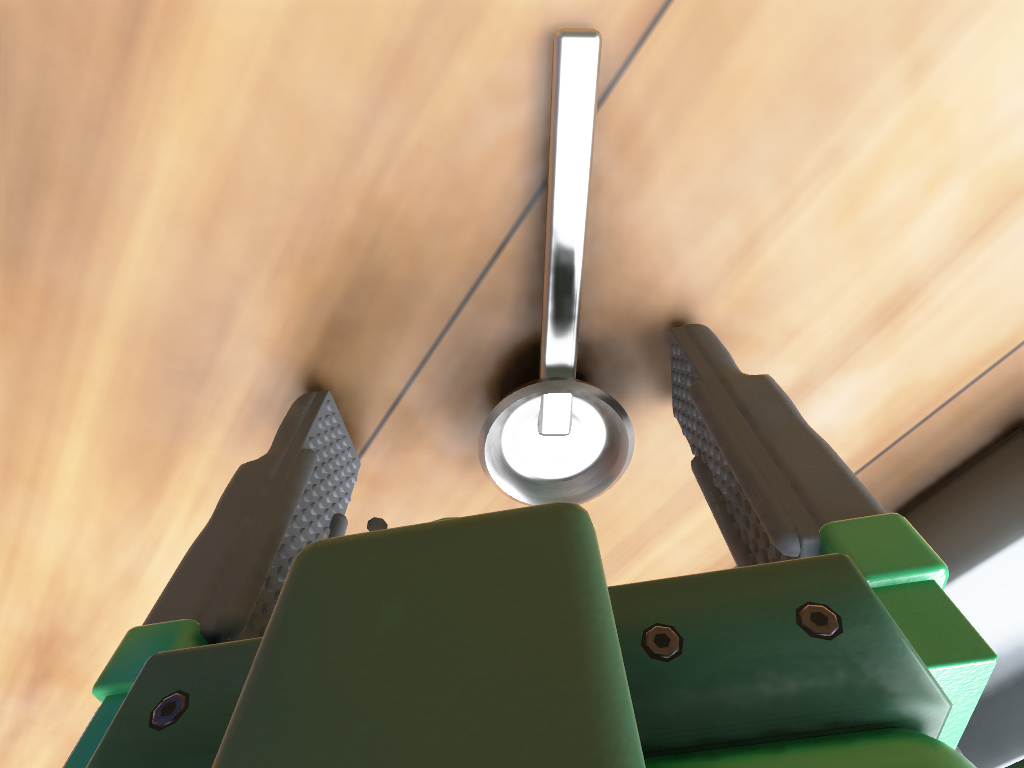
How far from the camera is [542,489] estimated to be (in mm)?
164

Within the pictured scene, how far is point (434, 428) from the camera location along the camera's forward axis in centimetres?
16.7

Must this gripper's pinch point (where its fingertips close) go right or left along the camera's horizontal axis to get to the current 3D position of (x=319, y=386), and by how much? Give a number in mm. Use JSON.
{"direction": "left", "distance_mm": 53}

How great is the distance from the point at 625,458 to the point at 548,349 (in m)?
0.039

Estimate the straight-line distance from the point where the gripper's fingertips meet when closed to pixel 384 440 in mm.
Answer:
41

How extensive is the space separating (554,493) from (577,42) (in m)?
0.115

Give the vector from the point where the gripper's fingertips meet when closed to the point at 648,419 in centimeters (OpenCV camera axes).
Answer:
(4.4, 0.6, 0.9)

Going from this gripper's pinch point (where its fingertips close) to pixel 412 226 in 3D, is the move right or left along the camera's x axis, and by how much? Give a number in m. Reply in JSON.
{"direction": "left", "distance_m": 0.022}

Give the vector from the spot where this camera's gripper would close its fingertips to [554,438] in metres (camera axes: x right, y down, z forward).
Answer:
(0.015, 0.011, 0.003)

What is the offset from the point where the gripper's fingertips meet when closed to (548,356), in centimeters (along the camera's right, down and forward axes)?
(1.2, -1.2, -1.3)

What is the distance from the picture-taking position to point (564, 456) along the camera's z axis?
16.3 cm

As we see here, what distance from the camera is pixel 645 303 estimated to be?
0.147 m

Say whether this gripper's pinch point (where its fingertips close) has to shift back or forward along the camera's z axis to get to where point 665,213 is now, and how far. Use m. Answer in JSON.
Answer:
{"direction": "back", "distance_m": 0.023}

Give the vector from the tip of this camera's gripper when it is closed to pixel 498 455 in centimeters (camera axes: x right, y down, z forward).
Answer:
(-0.2, 1.6, 0.0)

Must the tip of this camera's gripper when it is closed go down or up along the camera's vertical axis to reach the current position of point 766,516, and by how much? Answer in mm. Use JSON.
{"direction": "down", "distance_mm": 17}

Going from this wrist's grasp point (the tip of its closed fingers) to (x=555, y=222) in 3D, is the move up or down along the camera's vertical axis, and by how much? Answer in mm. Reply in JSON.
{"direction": "up", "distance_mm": 43}

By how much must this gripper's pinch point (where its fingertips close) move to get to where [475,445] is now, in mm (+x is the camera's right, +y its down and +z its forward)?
(-9, 15, 13)

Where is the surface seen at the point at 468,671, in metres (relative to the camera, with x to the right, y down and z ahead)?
(-0.003, 0.022, 0.042)

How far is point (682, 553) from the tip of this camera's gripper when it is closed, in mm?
95
